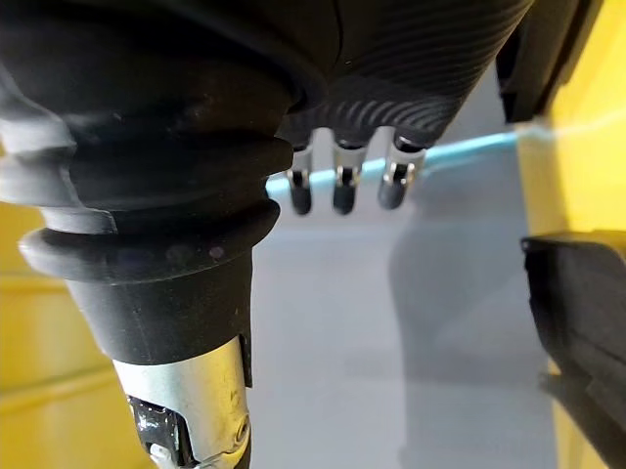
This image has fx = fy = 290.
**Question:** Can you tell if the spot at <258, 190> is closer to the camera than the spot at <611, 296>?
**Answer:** Yes

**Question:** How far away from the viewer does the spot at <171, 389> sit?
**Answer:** 8.4 centimeters

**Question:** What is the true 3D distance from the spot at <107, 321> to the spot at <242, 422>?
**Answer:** 5.8 centimeters

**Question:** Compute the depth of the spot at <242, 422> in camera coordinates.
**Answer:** 10.2 centimeters

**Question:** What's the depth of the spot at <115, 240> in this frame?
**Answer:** 5.9 centimeters

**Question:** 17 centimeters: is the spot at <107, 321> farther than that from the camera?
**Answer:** No

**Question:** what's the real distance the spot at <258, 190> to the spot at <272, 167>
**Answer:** 0.8 centimeters

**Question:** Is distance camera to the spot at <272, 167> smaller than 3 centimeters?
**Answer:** No

